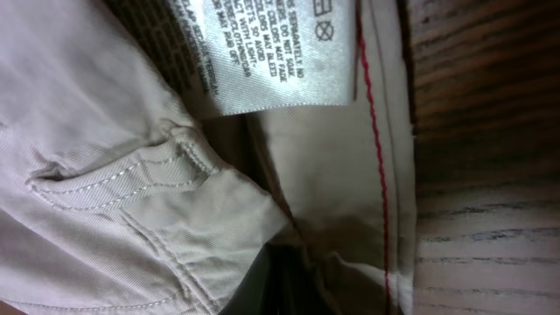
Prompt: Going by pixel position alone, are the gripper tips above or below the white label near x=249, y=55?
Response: below

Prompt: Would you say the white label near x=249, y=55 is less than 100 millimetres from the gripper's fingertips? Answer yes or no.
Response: yes

